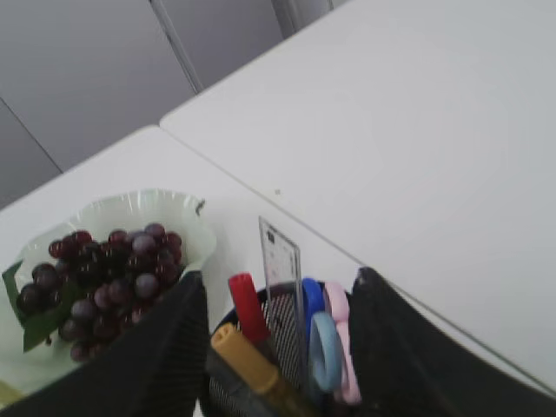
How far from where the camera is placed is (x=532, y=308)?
264mm

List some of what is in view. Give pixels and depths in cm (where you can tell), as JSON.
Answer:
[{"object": "colored glue", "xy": [327, 352], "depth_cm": 16.2}, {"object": "clear ruler", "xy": [282, 300]}]

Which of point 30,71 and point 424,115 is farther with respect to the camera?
point 30,71

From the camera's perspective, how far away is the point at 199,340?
104 millimetres

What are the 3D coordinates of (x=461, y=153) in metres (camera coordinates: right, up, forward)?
(0.166, 0.036, 0.392)

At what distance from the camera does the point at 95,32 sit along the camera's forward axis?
102.3 cm

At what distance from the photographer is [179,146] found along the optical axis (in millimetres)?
605

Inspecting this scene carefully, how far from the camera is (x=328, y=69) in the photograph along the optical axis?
63.2 cm

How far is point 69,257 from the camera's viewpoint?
14.82 inches

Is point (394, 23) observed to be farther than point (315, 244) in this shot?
Yes

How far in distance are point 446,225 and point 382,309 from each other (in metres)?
0.265

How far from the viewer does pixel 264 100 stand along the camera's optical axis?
2.059 feet

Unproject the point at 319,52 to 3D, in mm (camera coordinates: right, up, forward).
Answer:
(64, 228, 697)

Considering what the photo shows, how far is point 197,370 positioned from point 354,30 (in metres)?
0.703

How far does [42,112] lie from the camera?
104.9cm

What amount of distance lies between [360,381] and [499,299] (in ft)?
0.678

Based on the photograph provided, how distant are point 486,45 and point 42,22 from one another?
931mm

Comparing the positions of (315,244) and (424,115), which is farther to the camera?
(424,115)
